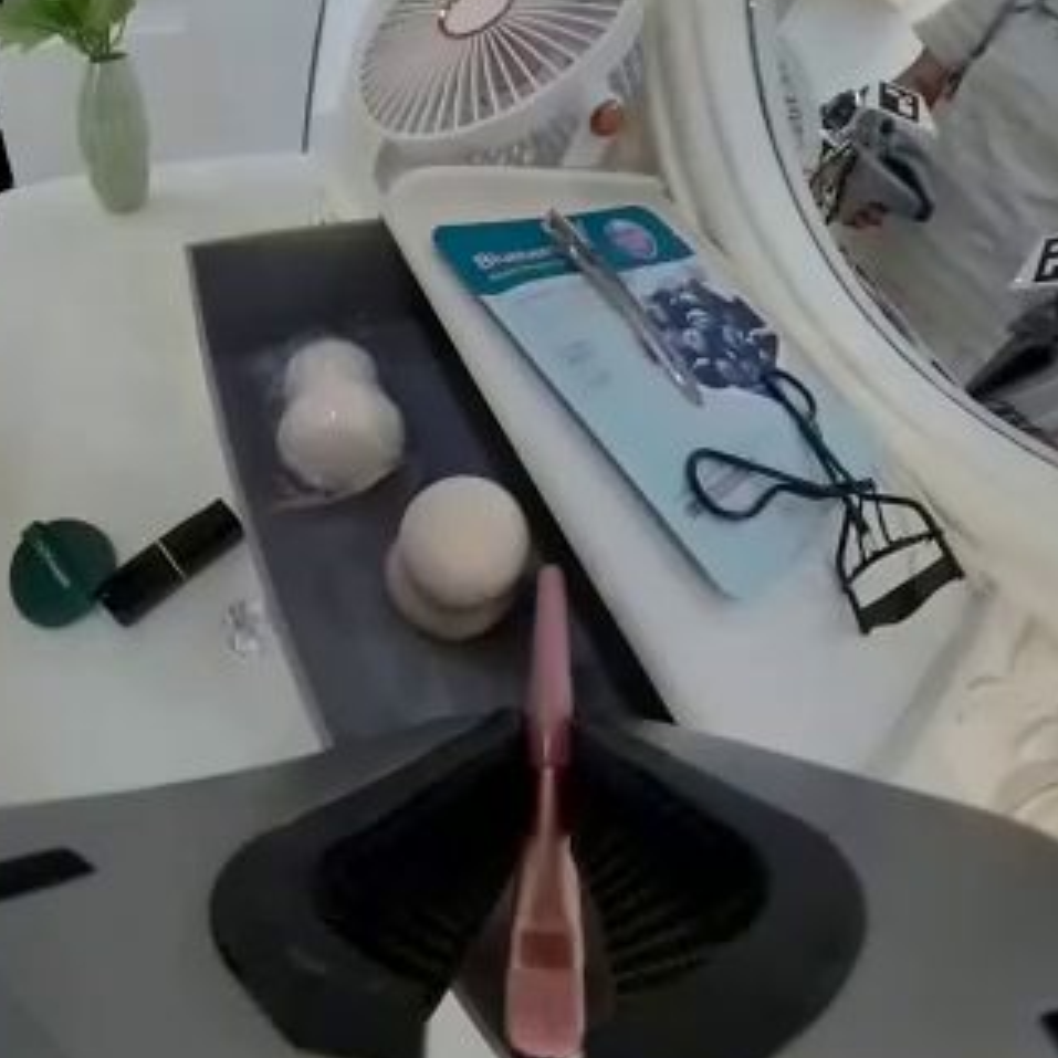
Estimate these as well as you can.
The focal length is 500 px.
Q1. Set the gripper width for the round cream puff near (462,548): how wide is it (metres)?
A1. About 0.035 metres.

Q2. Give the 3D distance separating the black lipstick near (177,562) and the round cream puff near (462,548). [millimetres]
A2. About 168 millimetres.

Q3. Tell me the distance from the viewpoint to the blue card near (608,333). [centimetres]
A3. About 15.4 centimetres.

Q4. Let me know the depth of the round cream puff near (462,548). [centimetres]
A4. About 12.1 centimetres.

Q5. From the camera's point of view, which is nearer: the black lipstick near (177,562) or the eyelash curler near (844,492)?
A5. The eyelash curler.

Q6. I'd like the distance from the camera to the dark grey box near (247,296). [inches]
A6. About 6.3 inches.

